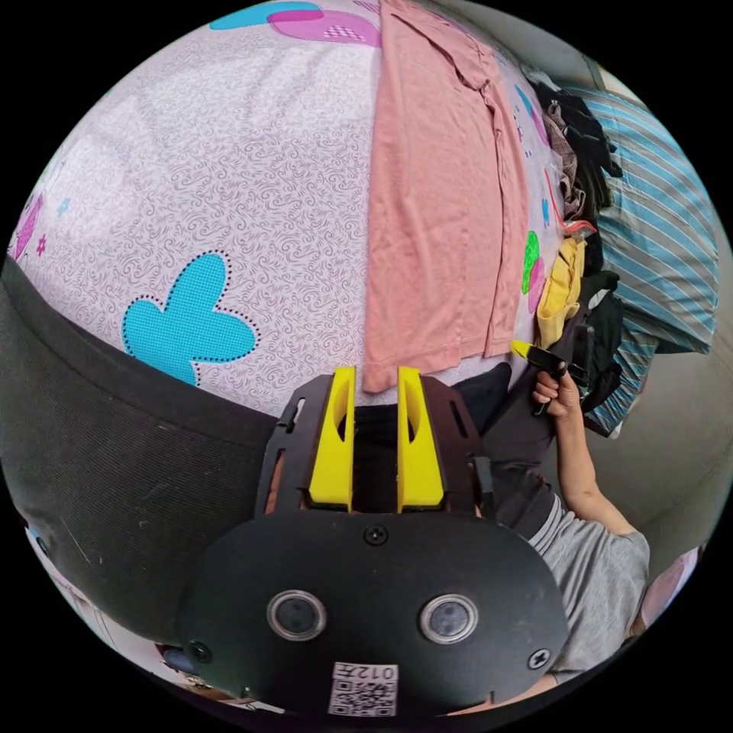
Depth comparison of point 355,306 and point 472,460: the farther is point 355,306.
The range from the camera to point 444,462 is 0.071 metres.
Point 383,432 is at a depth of 0.183 metres.
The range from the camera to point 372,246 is 0.139 metres.
